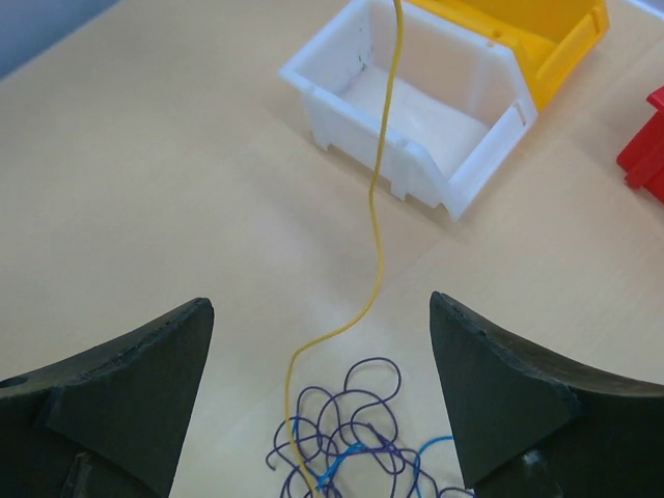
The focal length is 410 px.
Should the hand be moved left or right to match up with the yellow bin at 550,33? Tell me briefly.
For the yellow bin at 550,33, it's right.

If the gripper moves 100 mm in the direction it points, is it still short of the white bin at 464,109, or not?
Yes.

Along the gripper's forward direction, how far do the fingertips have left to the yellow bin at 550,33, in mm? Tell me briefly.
332 mm from the fingertips.

